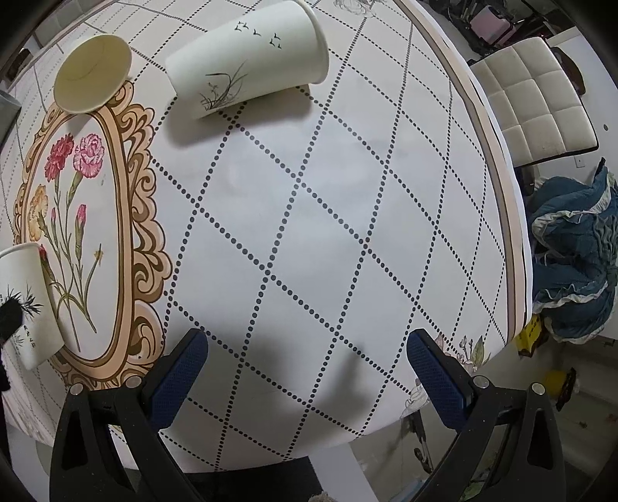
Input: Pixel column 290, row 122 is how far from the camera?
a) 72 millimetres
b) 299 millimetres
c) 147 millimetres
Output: c
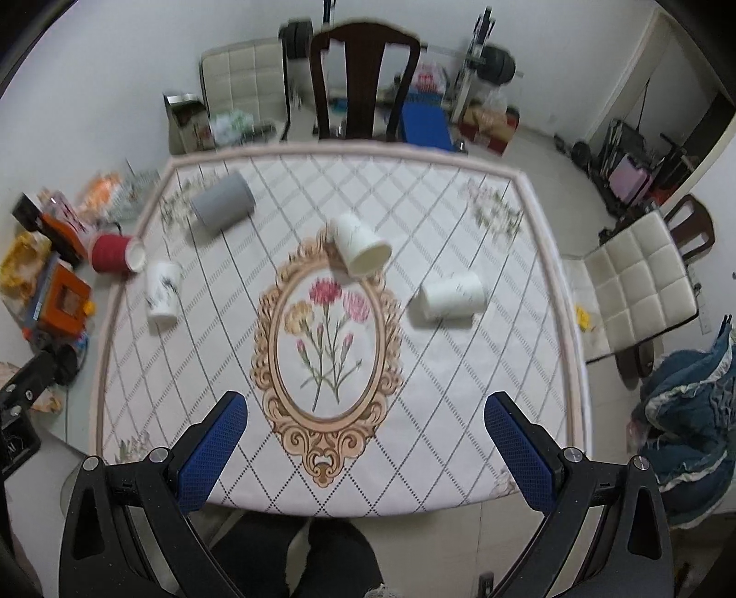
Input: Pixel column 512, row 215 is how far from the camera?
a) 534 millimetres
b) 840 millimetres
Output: a
